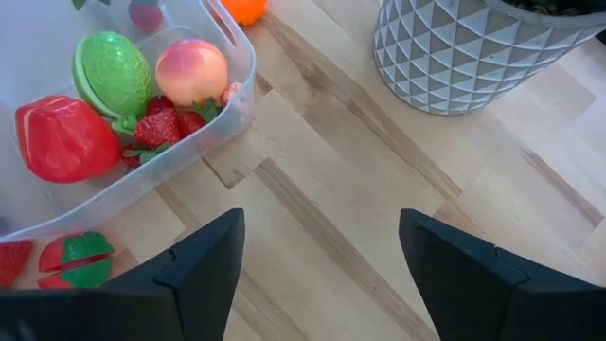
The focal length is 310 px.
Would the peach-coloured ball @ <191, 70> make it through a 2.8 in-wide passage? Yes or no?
yes

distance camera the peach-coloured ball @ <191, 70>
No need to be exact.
22 cm

